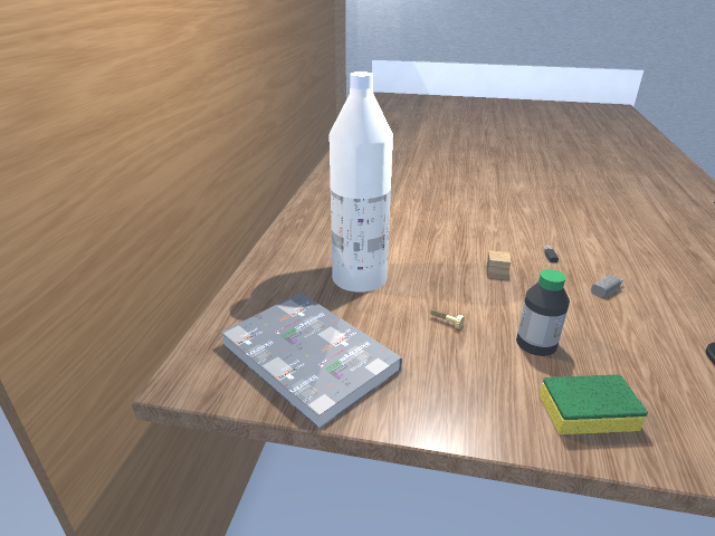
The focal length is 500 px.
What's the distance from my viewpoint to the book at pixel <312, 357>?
approximately 0.616 m

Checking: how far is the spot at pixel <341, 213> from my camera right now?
approximately 0.720 m

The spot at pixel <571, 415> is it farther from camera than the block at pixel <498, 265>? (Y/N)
N

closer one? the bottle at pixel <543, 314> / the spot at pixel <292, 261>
the bottle at pixel <543, 314>

